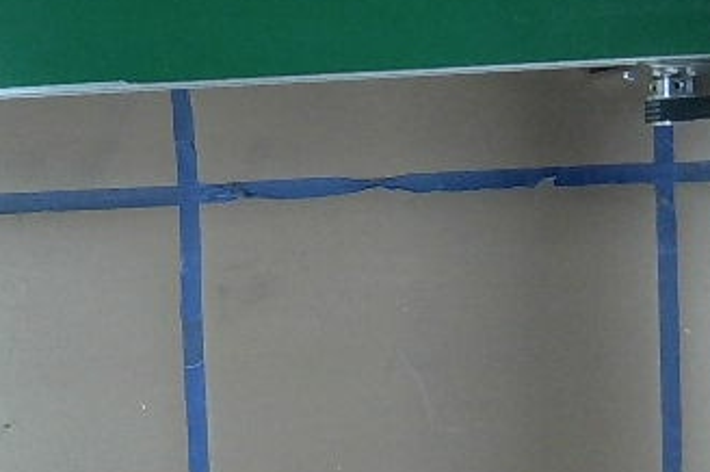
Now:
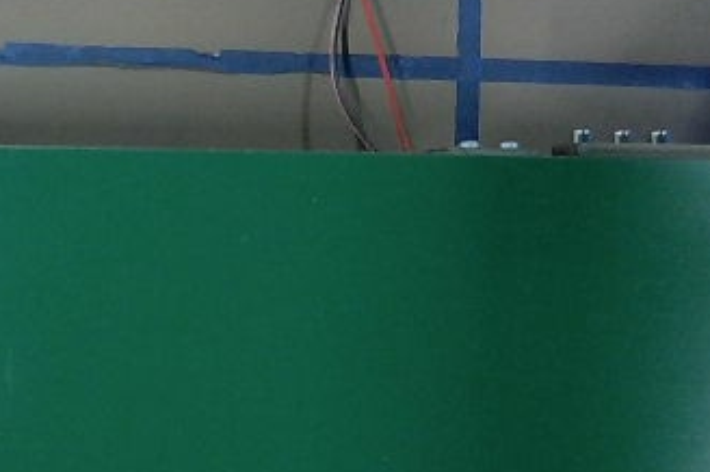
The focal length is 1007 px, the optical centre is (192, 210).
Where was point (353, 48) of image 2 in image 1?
out of view
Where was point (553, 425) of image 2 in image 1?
out of view
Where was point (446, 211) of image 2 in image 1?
out of view
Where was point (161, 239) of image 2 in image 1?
out of view
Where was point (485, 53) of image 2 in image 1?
out of view
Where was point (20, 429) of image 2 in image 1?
out of view
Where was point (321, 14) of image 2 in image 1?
out of view
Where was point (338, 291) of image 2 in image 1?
out of view
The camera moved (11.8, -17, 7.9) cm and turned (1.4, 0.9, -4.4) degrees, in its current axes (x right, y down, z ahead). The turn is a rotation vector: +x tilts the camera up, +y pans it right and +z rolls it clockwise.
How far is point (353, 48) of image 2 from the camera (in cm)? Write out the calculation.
In image 1: out of view, so can't triangulate
Depth ≈ 42.3 cm
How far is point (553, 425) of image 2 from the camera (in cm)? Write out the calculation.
In image 1: out of view, so can't triangulate
Depth ≈ 35.6 cm
